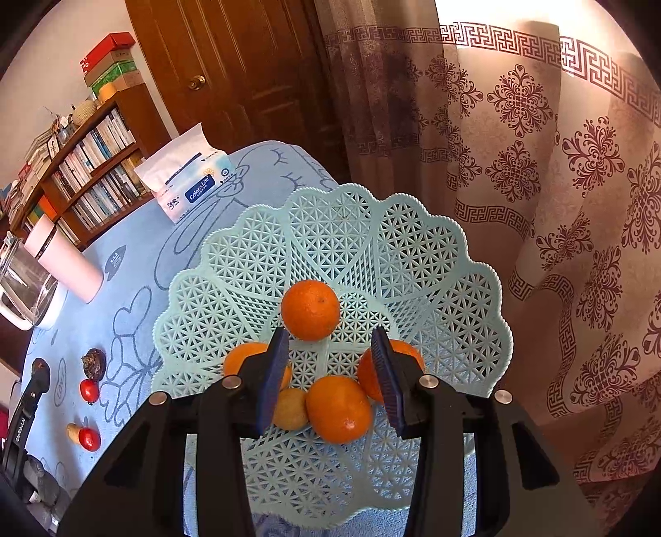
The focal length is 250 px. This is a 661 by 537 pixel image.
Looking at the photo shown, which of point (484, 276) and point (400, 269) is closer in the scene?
point (484, 276)

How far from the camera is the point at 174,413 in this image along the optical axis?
0.062m

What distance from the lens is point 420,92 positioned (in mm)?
554

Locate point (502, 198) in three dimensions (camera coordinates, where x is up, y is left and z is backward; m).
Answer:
(0.161, -0.386, -0.449)

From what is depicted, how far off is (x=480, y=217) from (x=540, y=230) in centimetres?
23.8

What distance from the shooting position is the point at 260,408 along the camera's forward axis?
0.225ft

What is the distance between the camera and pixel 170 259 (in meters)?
0.268

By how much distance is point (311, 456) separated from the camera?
11.7 cm

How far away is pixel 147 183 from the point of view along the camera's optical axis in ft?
0.962

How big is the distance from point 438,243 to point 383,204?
49mm

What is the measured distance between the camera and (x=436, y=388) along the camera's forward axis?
2.70 inches

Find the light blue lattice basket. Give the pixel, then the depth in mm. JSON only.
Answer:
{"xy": [434, 264], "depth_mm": 158}

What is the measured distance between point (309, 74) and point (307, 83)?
0.151 ft

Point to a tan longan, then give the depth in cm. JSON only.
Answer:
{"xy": [291, 409], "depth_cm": 12.8}

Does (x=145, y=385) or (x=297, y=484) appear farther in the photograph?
(x=145, y=385)

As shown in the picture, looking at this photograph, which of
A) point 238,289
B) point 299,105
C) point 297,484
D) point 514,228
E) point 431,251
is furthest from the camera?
point 299,105

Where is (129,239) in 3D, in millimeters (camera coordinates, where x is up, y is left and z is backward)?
(54, 342, -338)

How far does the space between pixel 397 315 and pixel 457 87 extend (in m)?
0.537

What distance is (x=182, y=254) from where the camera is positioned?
10.51 inches

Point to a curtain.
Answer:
(537, 165)
